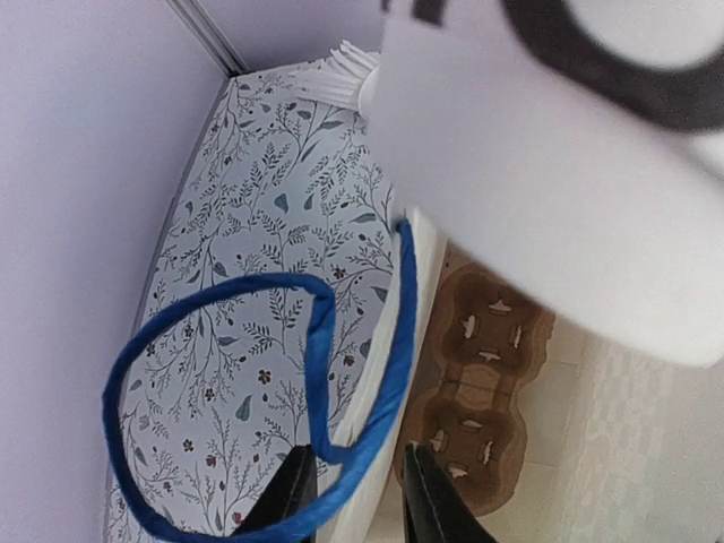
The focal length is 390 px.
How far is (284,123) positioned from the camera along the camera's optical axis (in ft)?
1.758

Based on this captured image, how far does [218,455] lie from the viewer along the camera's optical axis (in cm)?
39.0

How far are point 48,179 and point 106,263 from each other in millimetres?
148

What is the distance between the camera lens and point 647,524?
0.819ft

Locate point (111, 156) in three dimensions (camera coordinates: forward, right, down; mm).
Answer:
(459, -353, -156)

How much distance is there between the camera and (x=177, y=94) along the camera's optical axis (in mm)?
560

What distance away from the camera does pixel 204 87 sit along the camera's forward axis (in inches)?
24.29

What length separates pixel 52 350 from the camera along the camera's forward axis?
382 mm

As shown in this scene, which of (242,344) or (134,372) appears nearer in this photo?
(242,344)

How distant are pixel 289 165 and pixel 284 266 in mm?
146

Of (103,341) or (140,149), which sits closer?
(103,341)

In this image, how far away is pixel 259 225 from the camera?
1.581ft

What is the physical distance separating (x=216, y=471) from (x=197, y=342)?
0.162m

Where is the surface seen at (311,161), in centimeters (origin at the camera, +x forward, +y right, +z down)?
(49.3, -6.2, -13.8)

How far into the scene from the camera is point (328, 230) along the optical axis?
1.465ft

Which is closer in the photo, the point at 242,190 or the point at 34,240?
the point at 34,240

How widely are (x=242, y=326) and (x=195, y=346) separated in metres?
0.077
